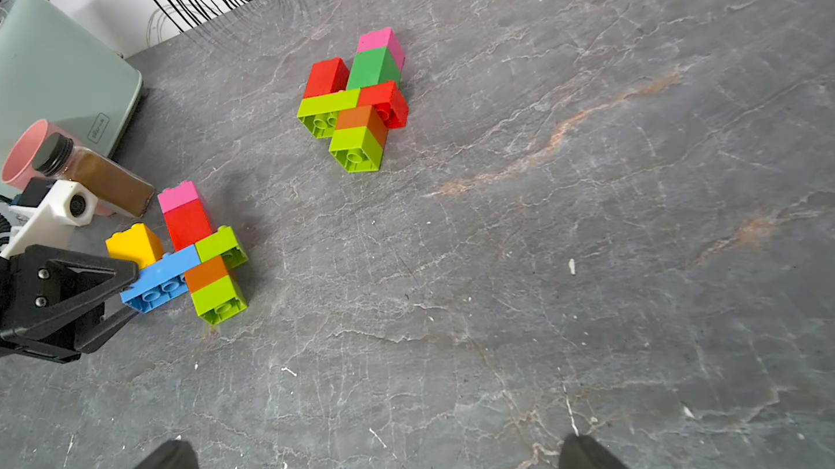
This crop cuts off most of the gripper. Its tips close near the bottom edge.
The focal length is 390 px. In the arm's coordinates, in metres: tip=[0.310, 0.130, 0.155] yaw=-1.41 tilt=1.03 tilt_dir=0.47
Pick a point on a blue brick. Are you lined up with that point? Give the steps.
Blue brick: pixel (161, 280)
Spot straight below the gripper: (503, 459)
Gap right in the picture ≈ -0.242 m
Gap up in the picture ≈ 0.117 m
Picture right, in the arm's axes = (cos(yaw), sin(yaw)) = (cos(-1.41), sin(-1.41)) = (0.160, -0.987)
Picture up, in the arm's axes = (-sin(yaw), cos(yaw)) = (0.987, 0.160)
Move = gap right * picture right + gap up * picture up = -0.242 * (0.160, -0.987) + 0.117 * (0.987, 0.160) = (0.077, 0.258) m
Target = tip + move = (0.310, 0.130) + (0.077, 0.258) = (0.387, 0.388) m
Length of the move = sqrt(0.077^2 + 0.258^2) = 0.269 m
Lined up (within 0.02 m)? 0.269 >= 0.02, so no
